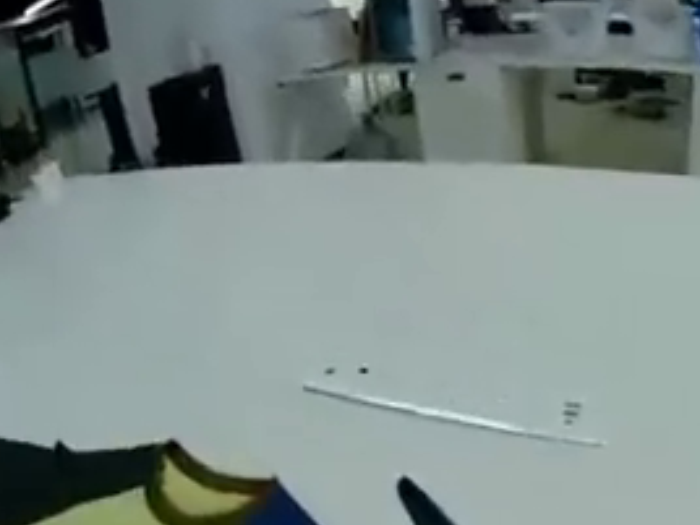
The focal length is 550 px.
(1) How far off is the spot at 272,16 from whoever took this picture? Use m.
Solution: 2.93 metres
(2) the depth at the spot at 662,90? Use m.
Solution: 3.81 metres
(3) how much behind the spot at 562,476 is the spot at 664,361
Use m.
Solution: 0.08 metres
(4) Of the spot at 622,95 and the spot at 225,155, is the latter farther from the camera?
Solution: no
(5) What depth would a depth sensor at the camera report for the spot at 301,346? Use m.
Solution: 0.58 metres
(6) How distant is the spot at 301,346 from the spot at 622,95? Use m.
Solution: 4.38 metres
